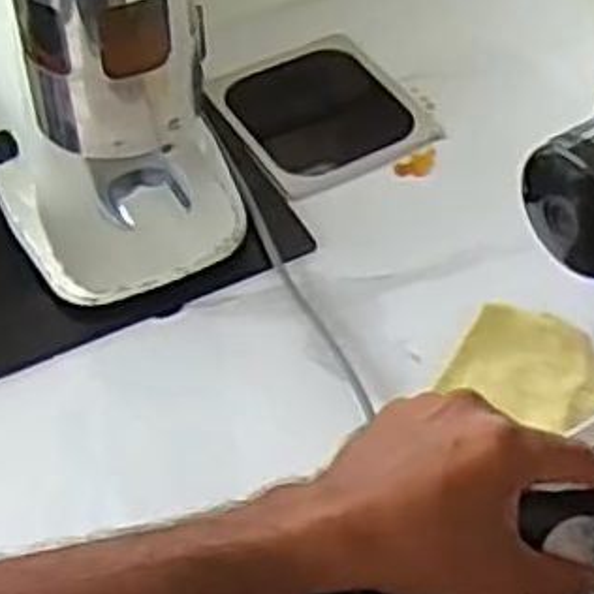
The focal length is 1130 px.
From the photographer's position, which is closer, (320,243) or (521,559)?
(521,559)

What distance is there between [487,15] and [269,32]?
238 millimetres

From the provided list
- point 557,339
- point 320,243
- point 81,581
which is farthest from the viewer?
point 320,243

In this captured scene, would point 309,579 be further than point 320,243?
No

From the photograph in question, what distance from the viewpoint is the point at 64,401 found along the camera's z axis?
2.663 feet

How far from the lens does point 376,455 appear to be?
496 mm

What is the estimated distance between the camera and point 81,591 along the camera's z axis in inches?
18.00

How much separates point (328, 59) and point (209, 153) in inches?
8.22

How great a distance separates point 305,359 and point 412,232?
0.145 metres

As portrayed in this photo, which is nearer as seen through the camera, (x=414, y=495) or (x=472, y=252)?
(x=414, y=495)

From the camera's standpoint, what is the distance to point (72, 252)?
82.5 cm

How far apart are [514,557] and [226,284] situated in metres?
0.403

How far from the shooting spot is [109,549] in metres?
0.478

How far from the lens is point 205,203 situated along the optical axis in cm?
84.9

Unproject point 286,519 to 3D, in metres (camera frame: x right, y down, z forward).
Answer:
(-0.005, 0.091, 0.479)

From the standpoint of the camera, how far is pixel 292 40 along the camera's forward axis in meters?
1.027

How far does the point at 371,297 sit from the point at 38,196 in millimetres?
261

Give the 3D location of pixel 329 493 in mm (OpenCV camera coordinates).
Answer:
(13, 81, 486)

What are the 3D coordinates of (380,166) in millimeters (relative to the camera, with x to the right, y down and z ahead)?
(69, -109, 938)

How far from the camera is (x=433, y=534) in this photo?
0.479m

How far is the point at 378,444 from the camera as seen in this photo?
0.504 metres

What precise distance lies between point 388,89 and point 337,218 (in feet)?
0.520

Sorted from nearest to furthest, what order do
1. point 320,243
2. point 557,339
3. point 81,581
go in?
1. point 81,581
2. point 557,339
3. point 320,243
